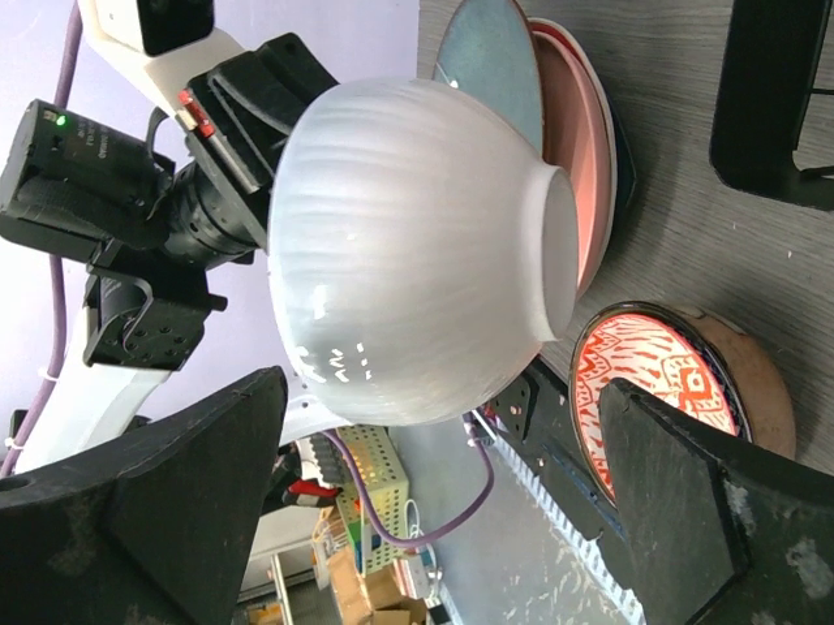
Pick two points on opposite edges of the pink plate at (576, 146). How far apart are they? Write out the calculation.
Physical size ~ 13.9 cm
Opposite edges: (559, 42), (595, 272)
Size in the image = sqrt((595 - 559)**2 + (272 - 42)**2) = 233 px
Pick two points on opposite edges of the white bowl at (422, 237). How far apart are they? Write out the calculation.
Physical size ~ 10.0 cm
Opposite edges: (422, 80), (422, 422)
Size in the image = 422 - 80 = 342 px
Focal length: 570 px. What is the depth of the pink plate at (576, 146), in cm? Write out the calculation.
Distance from the camera = focal length * physical size / size in the image = 570 * 13.9 / 233 = 34.0 cm
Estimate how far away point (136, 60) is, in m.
0.234
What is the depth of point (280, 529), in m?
3.807
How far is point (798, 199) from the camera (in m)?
0.199
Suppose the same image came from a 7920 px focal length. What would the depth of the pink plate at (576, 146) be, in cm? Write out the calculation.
Distance from the camera = focal length * physical size / size in the image = 7920 * 13.9 / 233 = 472.5 cm
